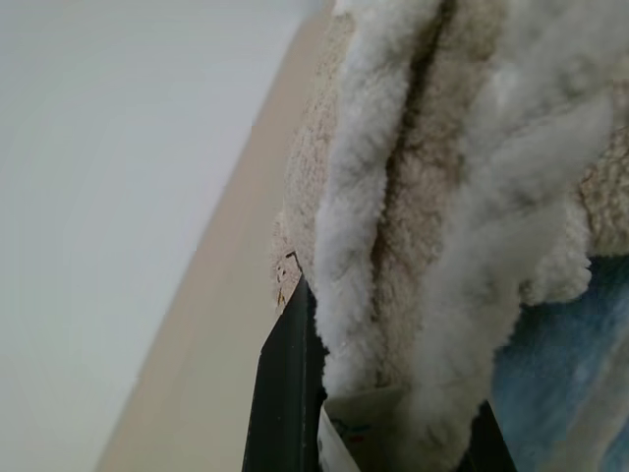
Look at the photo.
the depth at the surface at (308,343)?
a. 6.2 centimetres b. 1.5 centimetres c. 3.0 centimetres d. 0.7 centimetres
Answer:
a.
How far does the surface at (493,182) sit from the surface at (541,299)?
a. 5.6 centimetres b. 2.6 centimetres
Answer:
b.
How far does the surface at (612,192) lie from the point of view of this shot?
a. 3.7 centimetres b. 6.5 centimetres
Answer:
b.
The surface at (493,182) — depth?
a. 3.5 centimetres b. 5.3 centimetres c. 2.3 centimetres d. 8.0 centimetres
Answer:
b.
